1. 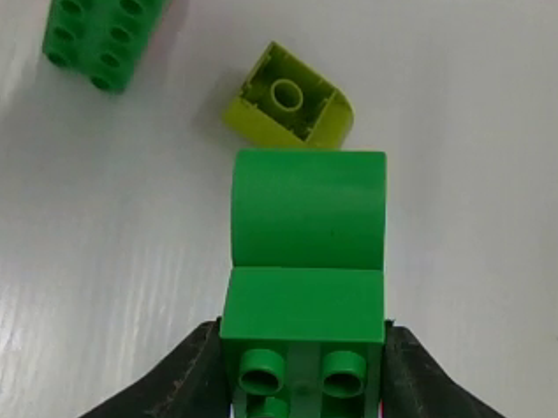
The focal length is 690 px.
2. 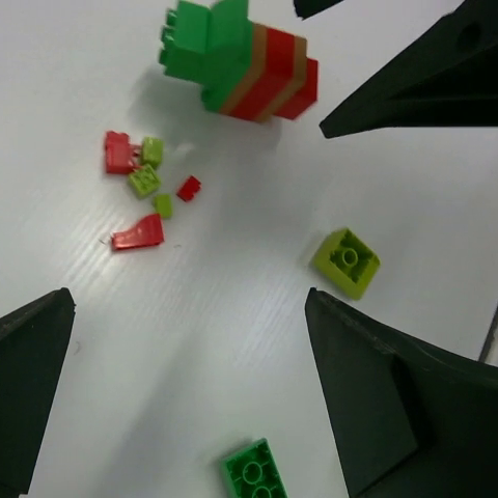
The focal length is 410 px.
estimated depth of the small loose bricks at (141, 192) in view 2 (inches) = 10.5
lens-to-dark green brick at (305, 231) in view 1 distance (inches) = 5.5
